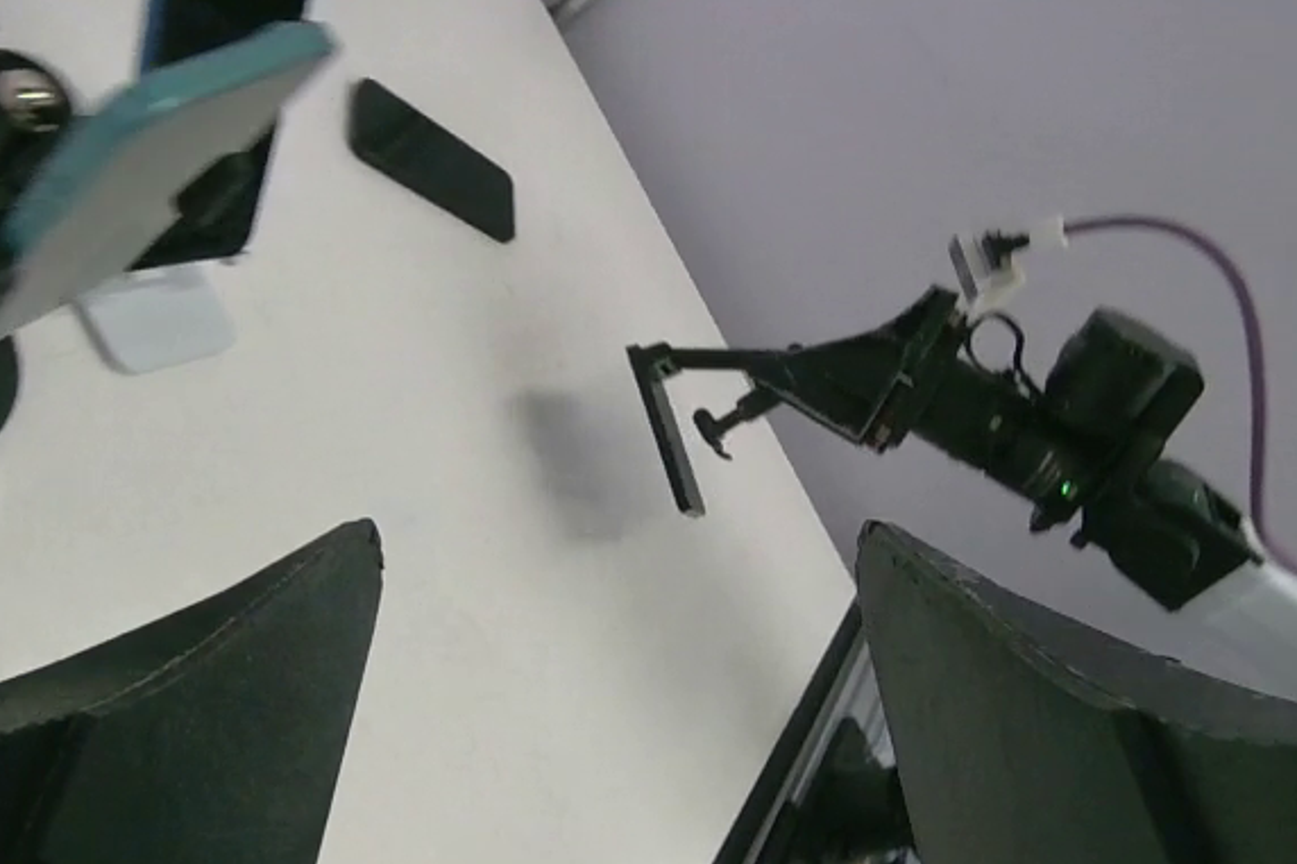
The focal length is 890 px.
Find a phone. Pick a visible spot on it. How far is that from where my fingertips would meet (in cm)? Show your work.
Where the fingertips would meet: at (617, 540), depth ≈ 14.9 cm
Phone: at (407, 146), depth ≈ 62.4 cm
Forward = object depth − fingertip depth = 62.4 − 14.9 = 47.5 cm
Right of the fingertips ≈ -15.3 cm
Down from the fingertips ≈ -22.2 cm
Total distance = √(forward² + right² + down²) = √(47.5² + (-15.3)² + (-22.2)²) = 54.6 cm
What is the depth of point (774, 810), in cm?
67.6
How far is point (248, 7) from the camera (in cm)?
34.5
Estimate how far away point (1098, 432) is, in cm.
49.9
